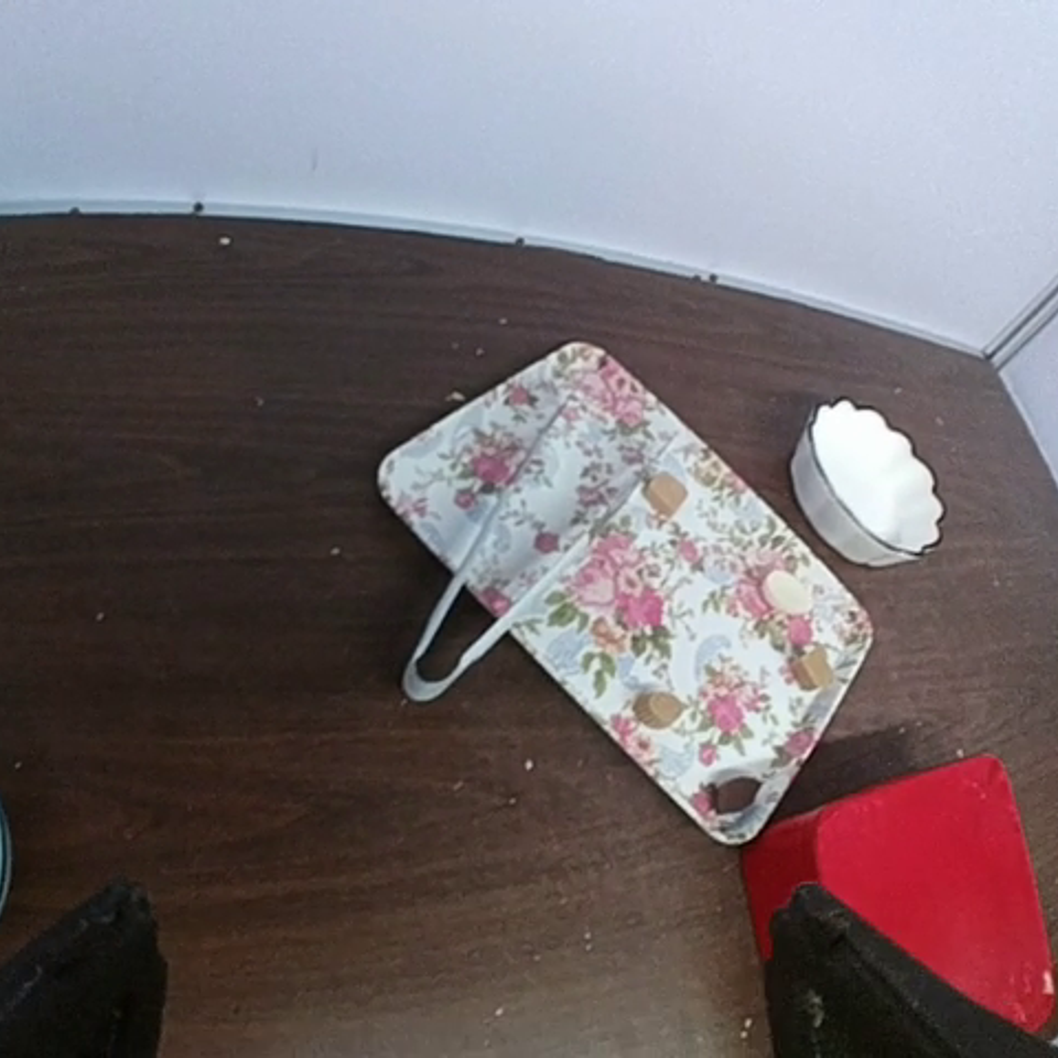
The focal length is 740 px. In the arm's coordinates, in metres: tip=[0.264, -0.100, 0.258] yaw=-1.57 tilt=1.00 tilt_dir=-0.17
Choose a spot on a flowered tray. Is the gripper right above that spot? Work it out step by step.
Flowered tray: pixel (583, 512)
Where the gripper would land: (322, 947)
Gap right in the image ≈ 0.137 m
Gap up in the image ≈ 0.254 m
Image right, in the arm's axes = (cos(yaw), sin(yaw)) = (cos(-1.57), sin(-1.57)) = (0.001, -1.000)
Image up, in the arm's axes = (-sin(yaw), cos(yaw)) = (1.000, 0.001)
Move = gap right × image right + gap up × image up = 0.137 × (0.001, -1.000) + 0.254 × (1.000, 0.001) = (0.254, -0.137) m
New position = tip + move = (0.264, -0.100) + (0.254, -0.137) = (0.518, -0.237) m
Distance to move = √(0.254² + (-0.137)²) = 0.289 m
Lined up (within 0.02 m)? 0.289 ≥ 0.02, so no
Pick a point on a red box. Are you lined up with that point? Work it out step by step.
Red box: pixel (926, 854)
Where the gripper would land: (322, 947)
Gap right in the image ≈ 0.311 m
Gap up in the image ≈ 0.030 m
Image right, in the arm's axes = (cos(yaw), sin(yaw)) = (cos(-1.57), sin(-1.57)) = (0.001, -1.000)
Image up, in the arm's axes = (-sin(yaw), cos(yaw)) = (1.000, 0.001)
Move = gap right × image right + gap up × image up = 0.311 × (0.001, -1.000) + 0.030 × (1.000, 0.001) = (0.030, -0.311) m
New position = tip + move = (0.264, -0.100) + (0.030, -0.311) = (0.294, -0.411) m
Distance to move = √(0.030² + (-0.311)²) = 0.312 m
Lined up (within 0.02 m)? 0.312 ≥ 0.02, so no
